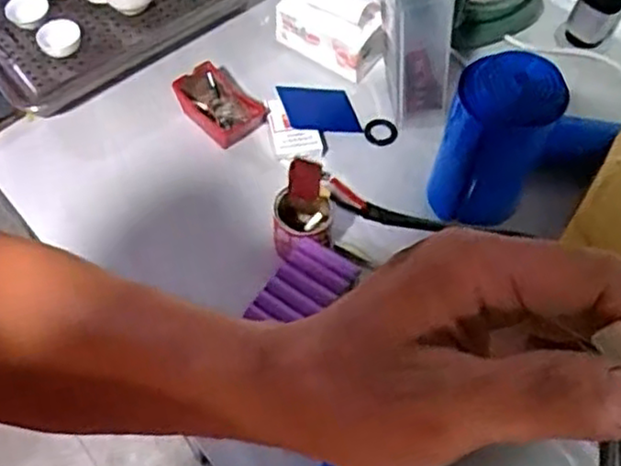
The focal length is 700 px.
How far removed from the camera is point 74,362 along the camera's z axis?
0.991 ft

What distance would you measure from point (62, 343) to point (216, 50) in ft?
2.342

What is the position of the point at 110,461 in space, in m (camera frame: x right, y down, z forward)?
(-0.398, 0.452, 1.381)

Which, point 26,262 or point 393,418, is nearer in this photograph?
point 393,418

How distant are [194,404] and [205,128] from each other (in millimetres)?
604

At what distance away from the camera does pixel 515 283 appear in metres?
0.238

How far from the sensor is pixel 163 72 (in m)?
0.917

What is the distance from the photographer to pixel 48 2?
0.916m

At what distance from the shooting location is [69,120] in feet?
2.833

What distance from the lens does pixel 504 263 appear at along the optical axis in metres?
0.239

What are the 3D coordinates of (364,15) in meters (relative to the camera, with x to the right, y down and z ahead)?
(0.063, -0.262, 0.839)

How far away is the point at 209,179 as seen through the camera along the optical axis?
834mm

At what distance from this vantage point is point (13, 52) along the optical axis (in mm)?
900

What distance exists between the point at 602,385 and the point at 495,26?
79.9cm

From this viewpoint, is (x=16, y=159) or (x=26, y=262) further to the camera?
(x=16, y=159)

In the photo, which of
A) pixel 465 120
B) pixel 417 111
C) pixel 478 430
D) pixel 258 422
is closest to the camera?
pixel 478 430

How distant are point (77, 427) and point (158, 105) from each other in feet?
1.961

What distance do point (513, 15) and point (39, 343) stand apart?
2.642 ft

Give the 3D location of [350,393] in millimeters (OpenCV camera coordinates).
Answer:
(12, 52, 237)

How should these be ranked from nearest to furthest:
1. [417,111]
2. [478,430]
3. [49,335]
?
[478,430]
[49,335]
[417,111]

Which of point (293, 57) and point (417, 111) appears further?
point (293, 57)

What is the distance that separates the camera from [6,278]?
32.5 centimetres

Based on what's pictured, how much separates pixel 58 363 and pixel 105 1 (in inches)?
28.68
